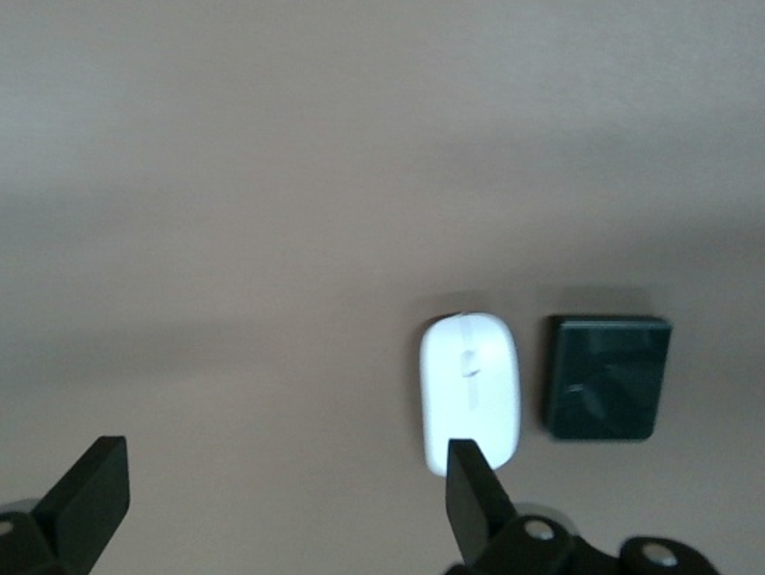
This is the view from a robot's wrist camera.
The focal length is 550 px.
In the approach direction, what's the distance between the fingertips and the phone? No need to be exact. 7 inches
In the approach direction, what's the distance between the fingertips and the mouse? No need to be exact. 7 inches
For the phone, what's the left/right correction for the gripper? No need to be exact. right: 8 inches
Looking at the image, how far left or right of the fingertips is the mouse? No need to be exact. right: 4 inches
